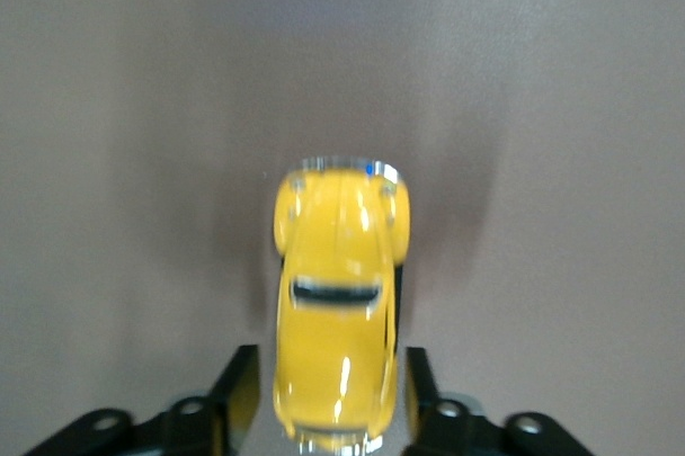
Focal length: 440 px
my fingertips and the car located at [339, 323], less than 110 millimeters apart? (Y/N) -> Y
